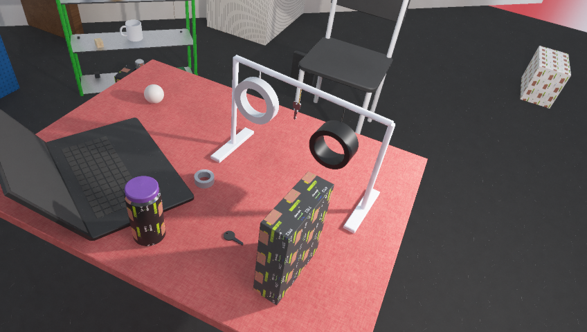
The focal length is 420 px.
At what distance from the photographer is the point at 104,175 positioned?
1.030 m

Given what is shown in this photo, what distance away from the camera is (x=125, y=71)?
8.788 feet

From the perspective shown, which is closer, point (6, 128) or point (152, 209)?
point (152, 209)

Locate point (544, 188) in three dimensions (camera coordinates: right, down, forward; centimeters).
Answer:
(145.7, 13.1, 246.8)

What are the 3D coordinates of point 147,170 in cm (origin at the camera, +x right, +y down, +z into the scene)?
(-36.4, 1.1, 106.1)

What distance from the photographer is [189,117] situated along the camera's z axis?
125.6cm

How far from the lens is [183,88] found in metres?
1.359

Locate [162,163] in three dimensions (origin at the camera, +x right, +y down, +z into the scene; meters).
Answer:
(-0.335, -0.006, 1.085)

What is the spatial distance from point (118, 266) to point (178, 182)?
253 mm

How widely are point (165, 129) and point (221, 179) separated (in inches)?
10.01

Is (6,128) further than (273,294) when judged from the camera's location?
Yes

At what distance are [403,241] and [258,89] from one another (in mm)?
1341

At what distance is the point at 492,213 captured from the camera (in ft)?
7.431

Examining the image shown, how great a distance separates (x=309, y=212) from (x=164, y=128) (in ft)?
2.062

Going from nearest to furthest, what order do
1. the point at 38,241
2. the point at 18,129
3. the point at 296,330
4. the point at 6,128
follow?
the point at 296,330, the point at 6,128, the point at 18,129, the point at 38,241

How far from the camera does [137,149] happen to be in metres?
1.111

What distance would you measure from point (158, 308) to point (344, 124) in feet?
3.788

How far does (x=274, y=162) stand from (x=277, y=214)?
0.430m

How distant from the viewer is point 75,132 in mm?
1148

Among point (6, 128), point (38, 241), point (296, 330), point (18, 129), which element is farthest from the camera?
point (38, 241)

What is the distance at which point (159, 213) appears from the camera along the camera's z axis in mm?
867

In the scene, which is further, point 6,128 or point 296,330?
point 6,128

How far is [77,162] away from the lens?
1051mm
